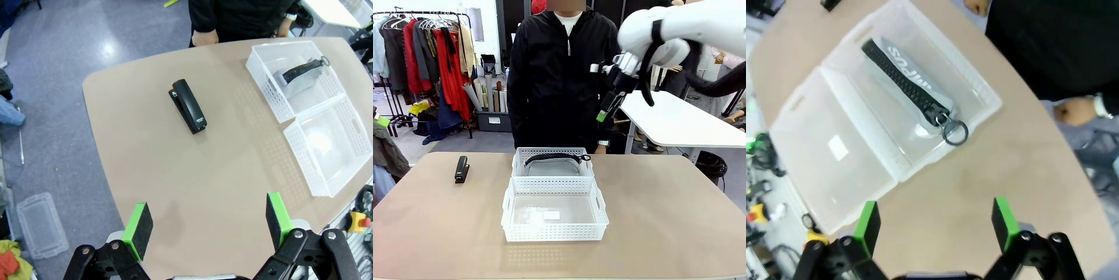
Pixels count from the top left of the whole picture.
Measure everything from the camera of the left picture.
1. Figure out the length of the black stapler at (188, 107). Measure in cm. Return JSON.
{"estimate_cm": 12.0}
